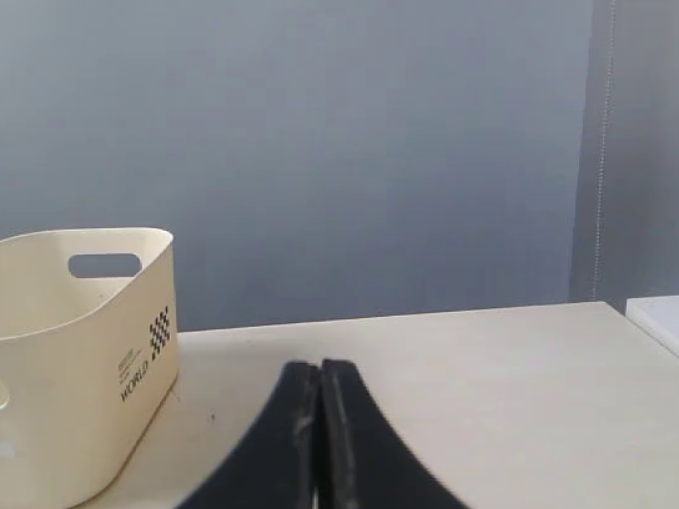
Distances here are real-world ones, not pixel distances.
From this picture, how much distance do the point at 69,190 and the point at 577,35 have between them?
0.789 metres

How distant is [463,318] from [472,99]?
1.287ft

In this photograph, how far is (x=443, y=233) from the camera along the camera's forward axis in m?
0.997

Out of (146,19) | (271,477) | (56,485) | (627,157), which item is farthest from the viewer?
(627,157)

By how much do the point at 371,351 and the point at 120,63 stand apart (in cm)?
54.4

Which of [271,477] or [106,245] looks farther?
[106,245]

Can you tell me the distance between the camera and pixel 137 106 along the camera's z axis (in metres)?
0.875

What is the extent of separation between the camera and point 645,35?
3.086 ft

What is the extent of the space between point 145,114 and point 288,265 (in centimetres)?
31.4

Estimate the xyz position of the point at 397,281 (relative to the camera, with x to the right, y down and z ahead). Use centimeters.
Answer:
(9.5, 4.4, 101.4)

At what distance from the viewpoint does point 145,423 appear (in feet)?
1.676

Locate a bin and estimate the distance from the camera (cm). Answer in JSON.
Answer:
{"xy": [40, 367], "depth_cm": 38.6}

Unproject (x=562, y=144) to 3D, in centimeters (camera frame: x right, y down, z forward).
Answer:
(34.9, -17.4, 97.7)

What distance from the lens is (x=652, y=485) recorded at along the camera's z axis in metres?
0.438

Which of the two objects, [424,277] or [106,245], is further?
[424,277]

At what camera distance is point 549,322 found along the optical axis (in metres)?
0.682

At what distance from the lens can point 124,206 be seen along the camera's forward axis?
0.921 meters

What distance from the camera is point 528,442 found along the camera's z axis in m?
0.488
